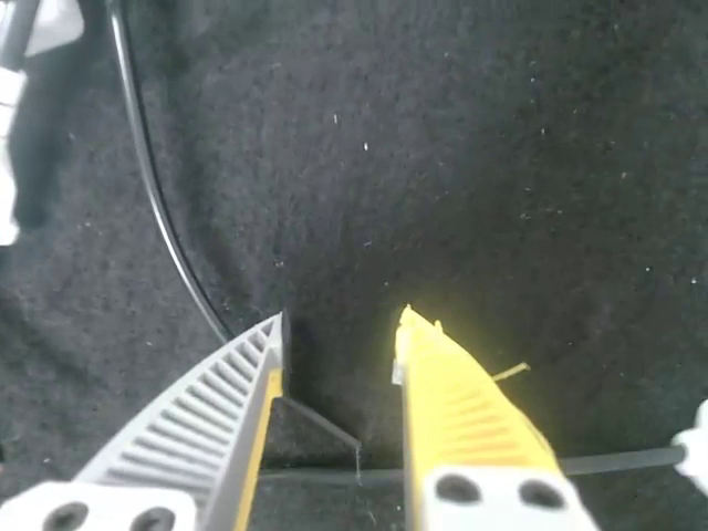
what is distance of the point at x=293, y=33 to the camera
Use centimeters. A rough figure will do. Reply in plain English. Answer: Maybe 12 cm.
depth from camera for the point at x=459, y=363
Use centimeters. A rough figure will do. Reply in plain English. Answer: Roughly 11 cm.
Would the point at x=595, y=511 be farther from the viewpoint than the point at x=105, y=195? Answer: Yes
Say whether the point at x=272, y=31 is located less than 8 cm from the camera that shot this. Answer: No
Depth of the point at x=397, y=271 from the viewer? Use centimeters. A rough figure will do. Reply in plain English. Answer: I'd estimate 13 cm.
